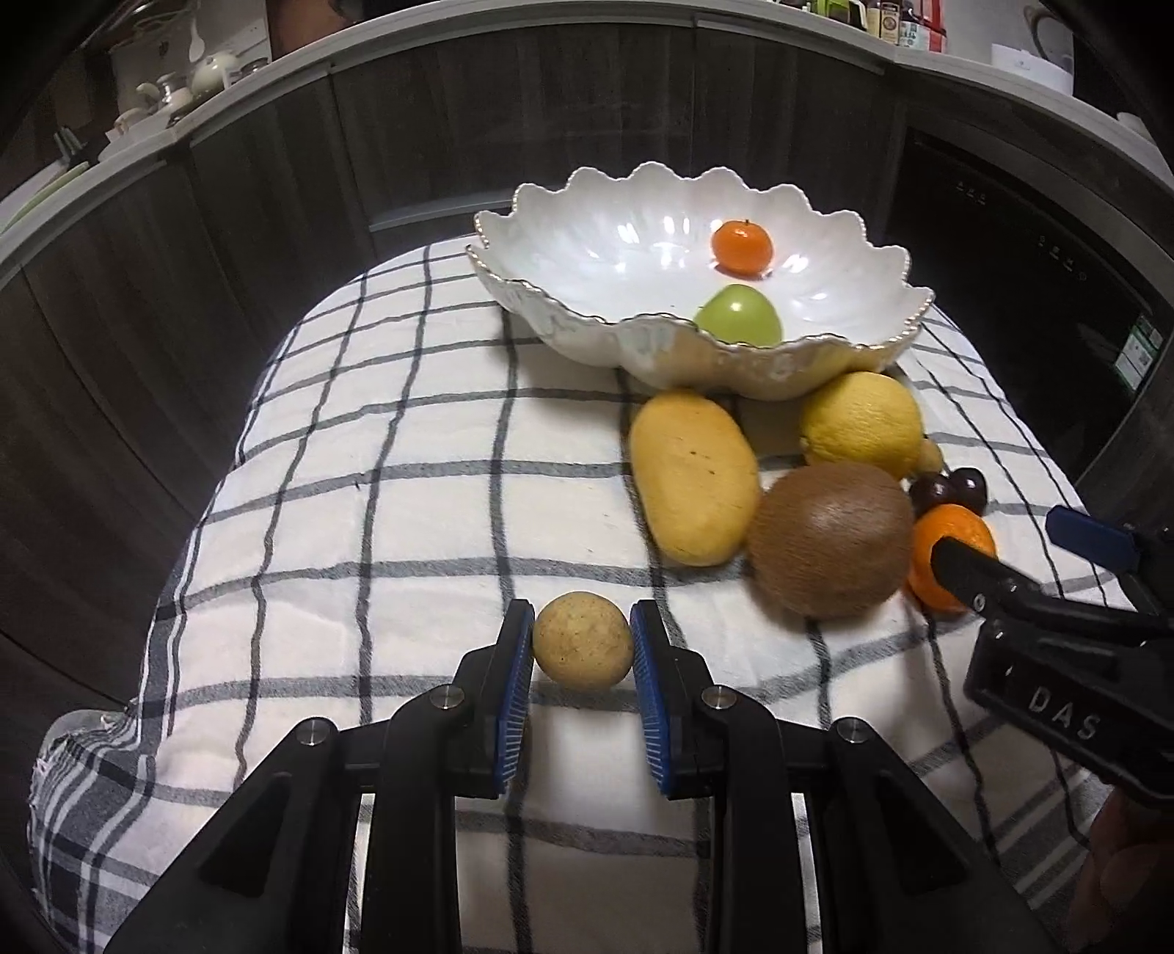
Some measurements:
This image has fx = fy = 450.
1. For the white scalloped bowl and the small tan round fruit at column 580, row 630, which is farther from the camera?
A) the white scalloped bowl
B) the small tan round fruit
A
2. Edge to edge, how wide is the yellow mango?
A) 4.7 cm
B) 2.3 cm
A
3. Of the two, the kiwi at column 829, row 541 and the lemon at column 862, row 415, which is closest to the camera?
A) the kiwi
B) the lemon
A
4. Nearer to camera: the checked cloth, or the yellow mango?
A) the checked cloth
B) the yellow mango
B
